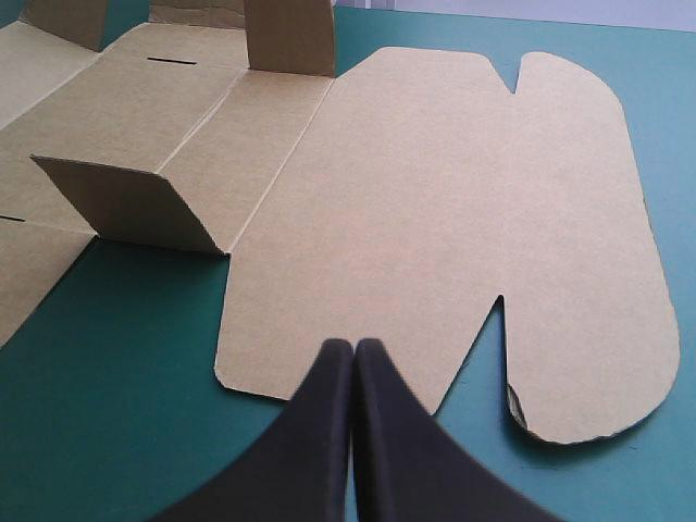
how far apart pixel (580,38) and the lid at pixel (435,207)
a: 36.7cm b: 142.3cm c: 57.6cm d: 90.6cm
a: 36.7cm
Find how much deeper the lid at pixel (435,207) is than pixel (269,392) in this image.
a: 19.7cm b: 7.6cm c: 12.3cm d: 31.7cm
c: 12.3cm
How far back from the lens is pixel (650,387)?
a: 28.4cm b: 16.5cm
a: 28.4cm
Next, the distance between pixel (638,475) and pixel (371,53).
a: 34.3cm b: 48.7cm
b: 48.7cm
Can you tell how far pixel (580,38) is from the camera?
a: 63.1cm b: 105.8cm
a: 63.1cm
